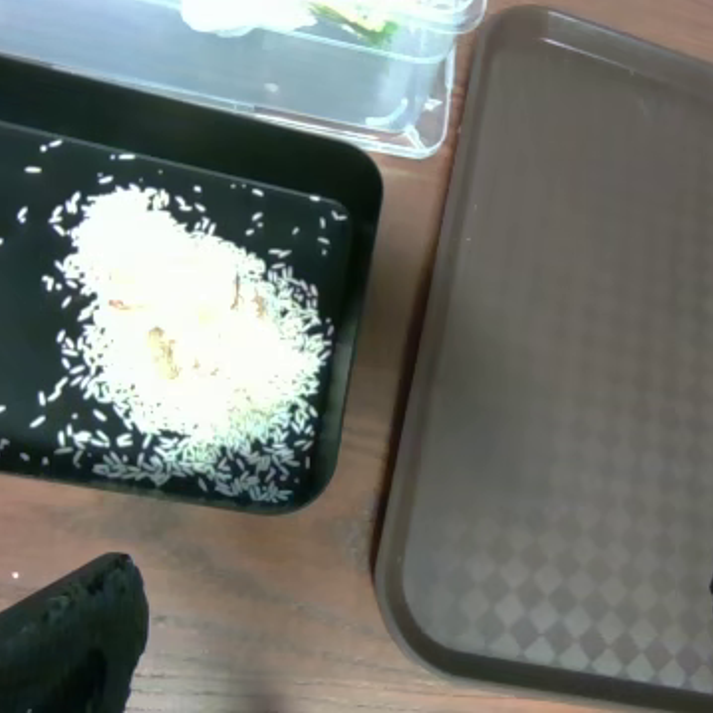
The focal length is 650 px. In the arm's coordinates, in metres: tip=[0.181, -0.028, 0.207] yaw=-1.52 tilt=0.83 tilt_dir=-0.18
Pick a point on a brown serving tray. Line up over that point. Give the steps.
Brown serving tray: pixel (658, 338)
Spot straight below the gripper: (305, 586)
Offset right in the picture ≈ 0.194 m
Offset up in the picture ≈ 0.138 m
Picture right, in the arm's axes = (cos(yaw), sin(yaw)) = (cos(-1.52), sin(-1.52)) = (0.051, -0.999)
Picture up, in the arm's axes = (-sin(yaw), cos(yaw)) = (0.999, 0.051)
Move = offset right × picture right + offset up × picture up = 0.194 × (0.051, -0.999) + 0.138 × (0.999, 0.051) = (0.148, -0.187) m
New position = tip + move = (0.181, -0.028) + (0.148, -0.187) = (0.329, -0.215) m
Distance to move = √(0.148² + (-0.187)²) = 0.238 m
Already lined up (within 0.02 m)? 0.238 ≥ 0.02, so no
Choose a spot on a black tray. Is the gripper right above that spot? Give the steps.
Black tray: pixel (364, 197)
Spot straight below the gripper: (305, 586)
Offset right in the picture ≈ 0.016 m
Offset up in the picture ≈ 0.196 m
Picture right, in the arm's axes = (cos(yaw), sin(yaw)) = (cos(-1.52), sin(-1.52)) = (0.051, -0.999)
Picture up, in the arm's axes = (-sin(yaw), cos(yaw)) = (0.999, 0.051)
Move = offset right × picture right + offset up × picture up = 0.016 × (0.051, -0.999) + 0.196 × (0.999, 0.051) = (0.197, -0.006) m
New position = tip + move = (0.181, -0.028) + (0.197, -0.006) = (0.378, -0.034) m
Distance to move = √(0.197² + (-0.006)²) = 0.197 m
Lined up (within 0.02 m)? 0.197 ≥ 0.02, so no
